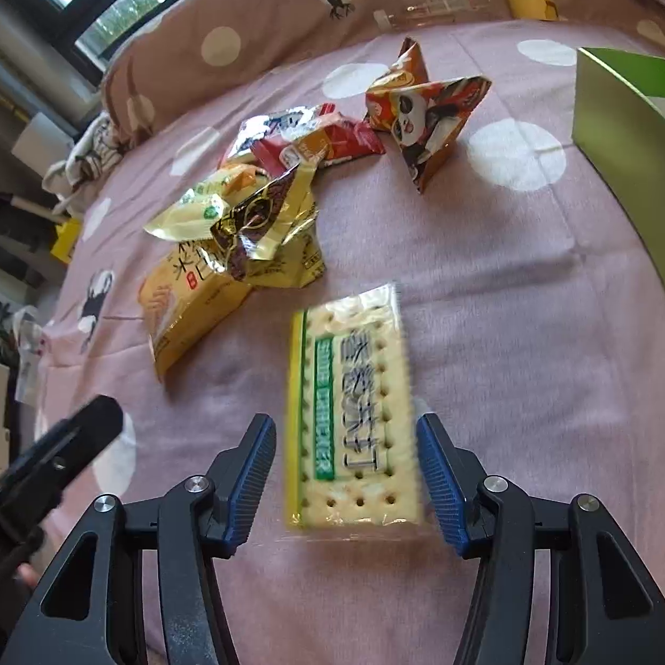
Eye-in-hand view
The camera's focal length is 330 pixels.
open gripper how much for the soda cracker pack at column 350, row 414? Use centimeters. 5.2 centimetres.
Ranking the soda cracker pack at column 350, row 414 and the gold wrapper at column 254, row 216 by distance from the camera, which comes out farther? The gold wrapper.
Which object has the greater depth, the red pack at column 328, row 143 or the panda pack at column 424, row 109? The red pack.
